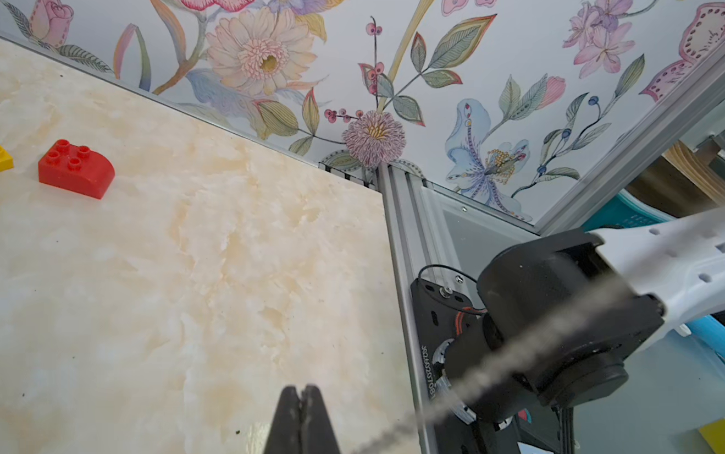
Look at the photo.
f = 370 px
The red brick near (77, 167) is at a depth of 26.1 cm.
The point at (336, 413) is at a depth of 27.2 cm.
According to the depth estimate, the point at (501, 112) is 53.3 cm from the camera.
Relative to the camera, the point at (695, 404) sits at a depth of 52.1 cm.
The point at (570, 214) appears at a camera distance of 62.6 cm.
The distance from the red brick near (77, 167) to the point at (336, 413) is 26.6 cm.
